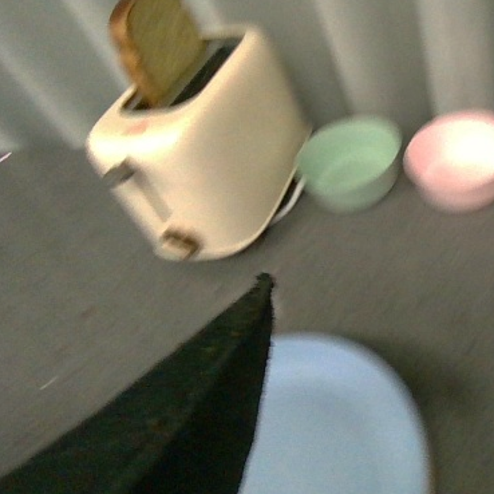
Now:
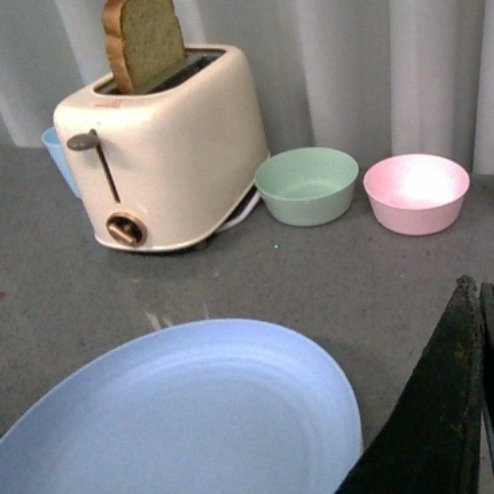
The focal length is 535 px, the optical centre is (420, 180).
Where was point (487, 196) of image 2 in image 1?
out of view
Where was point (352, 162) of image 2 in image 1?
[393, 130]
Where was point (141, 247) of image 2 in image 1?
[197, 257]
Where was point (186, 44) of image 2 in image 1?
[202, 33]
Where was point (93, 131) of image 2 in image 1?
[127, 159]
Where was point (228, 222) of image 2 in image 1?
[278, 214]
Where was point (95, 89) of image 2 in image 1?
[121, 107]
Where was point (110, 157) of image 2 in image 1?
[149, 181]
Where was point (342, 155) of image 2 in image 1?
[381, 126]
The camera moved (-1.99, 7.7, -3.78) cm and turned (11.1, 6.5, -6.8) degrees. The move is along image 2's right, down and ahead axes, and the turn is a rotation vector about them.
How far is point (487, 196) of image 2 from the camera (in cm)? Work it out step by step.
In image 1: out of view, so can't triangulate
Depth by eye ~ 64.9 cm
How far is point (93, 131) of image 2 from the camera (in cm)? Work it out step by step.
In image 1: (127, 159)
Lens distortion: small
Without the rotation = (127, 159) rotated by (-11.1, -6.5, 6.8) degrees = (39, 224)
Shift in y = 224 - 131 = 93 px
Pixels from centre = 224 - 180 = 44 px
Depth = (focal length * move down - pixels from centre * move ahead) / shift = (535 * 7.7 - 44 * (-3.78)) / 93 = (4119.5 - (-166.32)) / 93 = 4285.82 / 93 = 46.1 cm
